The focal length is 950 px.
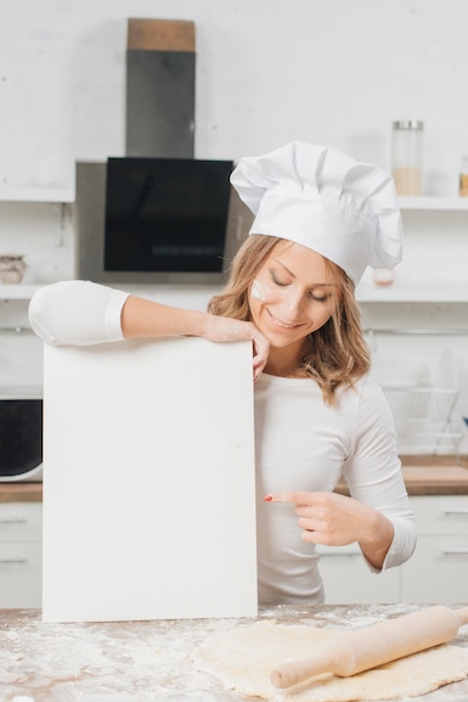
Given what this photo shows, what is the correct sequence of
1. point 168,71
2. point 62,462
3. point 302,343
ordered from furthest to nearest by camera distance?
point 168,71, point 302,343, point 62,462

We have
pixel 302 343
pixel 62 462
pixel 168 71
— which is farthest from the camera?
pixel 168 71

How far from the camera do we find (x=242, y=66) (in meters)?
3.24

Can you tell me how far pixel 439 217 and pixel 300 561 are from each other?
2.06 m

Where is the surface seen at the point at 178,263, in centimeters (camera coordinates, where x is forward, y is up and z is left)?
(310, 29, 18)

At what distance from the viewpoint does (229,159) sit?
2999 mm

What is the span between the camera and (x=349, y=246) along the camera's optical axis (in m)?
1.48

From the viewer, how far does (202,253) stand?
3.10 m

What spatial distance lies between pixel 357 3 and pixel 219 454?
7.73 feet

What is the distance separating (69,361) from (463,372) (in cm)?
228

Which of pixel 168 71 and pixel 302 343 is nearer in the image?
pixel 302 343

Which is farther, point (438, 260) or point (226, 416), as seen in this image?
point (438, 260)

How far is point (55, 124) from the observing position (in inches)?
125

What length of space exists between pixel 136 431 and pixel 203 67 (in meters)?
2.14

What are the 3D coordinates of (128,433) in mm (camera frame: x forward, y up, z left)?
(1382, -121, 154)

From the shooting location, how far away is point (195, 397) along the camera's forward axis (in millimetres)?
1402

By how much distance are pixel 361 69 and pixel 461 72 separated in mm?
361

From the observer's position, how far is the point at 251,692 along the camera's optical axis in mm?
1096

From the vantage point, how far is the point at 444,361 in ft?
11.0

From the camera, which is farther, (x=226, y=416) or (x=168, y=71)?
(x=168, y=71)

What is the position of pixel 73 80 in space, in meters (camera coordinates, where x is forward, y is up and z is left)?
(3.17, 0.90, 0.54)

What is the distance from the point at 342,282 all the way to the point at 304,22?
203cm

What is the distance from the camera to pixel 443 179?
3355 mm
